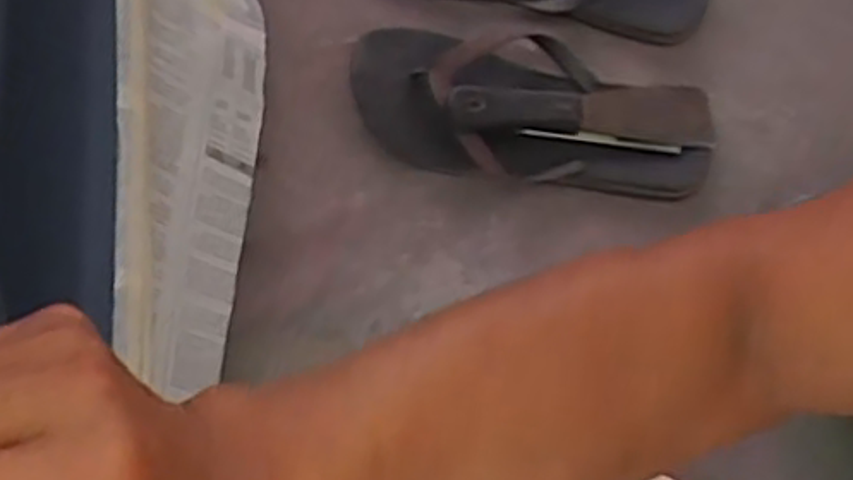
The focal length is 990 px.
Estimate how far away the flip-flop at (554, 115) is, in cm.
73.8
